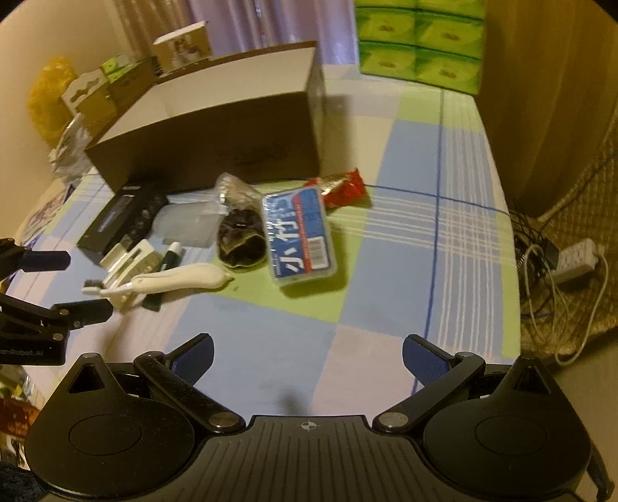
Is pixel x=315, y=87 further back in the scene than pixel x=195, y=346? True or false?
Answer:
True
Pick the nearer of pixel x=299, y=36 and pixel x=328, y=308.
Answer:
Pixel x=328, y=308
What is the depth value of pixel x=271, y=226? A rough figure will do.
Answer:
25 cm
